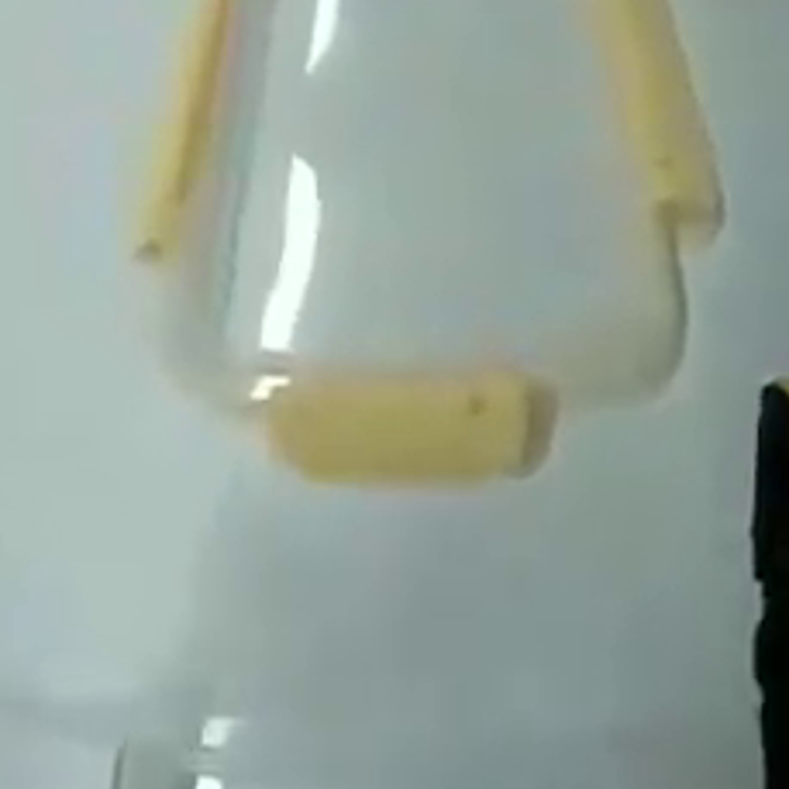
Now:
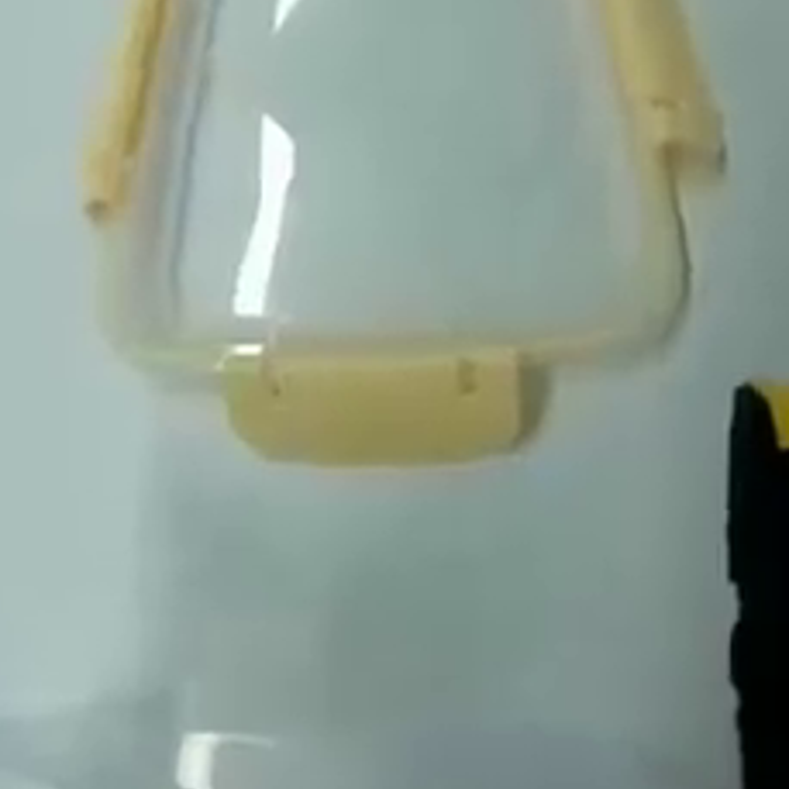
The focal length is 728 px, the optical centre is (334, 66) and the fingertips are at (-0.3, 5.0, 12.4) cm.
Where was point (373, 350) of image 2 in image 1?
[397, 380]
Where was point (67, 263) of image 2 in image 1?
[113, 298]
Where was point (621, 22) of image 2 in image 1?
[632, 88]
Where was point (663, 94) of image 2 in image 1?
[666, 155]
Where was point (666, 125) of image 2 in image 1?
[668, 184]
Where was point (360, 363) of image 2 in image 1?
[382, 391]
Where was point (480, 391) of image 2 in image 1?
[489, 418]
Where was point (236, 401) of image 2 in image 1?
[275, 425]
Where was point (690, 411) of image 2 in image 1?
[688, 441]
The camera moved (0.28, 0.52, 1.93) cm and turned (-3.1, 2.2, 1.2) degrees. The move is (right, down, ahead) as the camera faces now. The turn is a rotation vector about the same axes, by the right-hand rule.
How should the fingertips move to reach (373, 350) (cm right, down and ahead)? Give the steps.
In image 1: (397, 380)
Lens distortion: too large to triangulate
Depth by eye ≈ 15.0 cm
Right of the camera ≈ 0.9 cm
Down from the camera ≈ 6.2 cm
Offset = (right, down, depth) - fingertips = (0.9, 6.2, 15.0) - (-0.3, 5.0, 12.4) = (1.2, 1.2, 2.6) cm
Would closing now pinch that exact spot? no
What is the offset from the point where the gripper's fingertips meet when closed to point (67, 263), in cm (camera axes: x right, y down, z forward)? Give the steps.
In image 1: (113, 298)
Lens distortion: too large to triangulate
Depth by eye ≈ 18.6 cm
Right of the camera ≈ -7.4 cm
Down from the camera ≈ 5.4 cm
Offset = (right, down, depth) - fingertips = (-7.4, 5.4, 18.6) - (-0.3, 5.0, 12.4) = (-7.1, 0.4, 6.2) cm
Would closing now pinch that exact spot? no
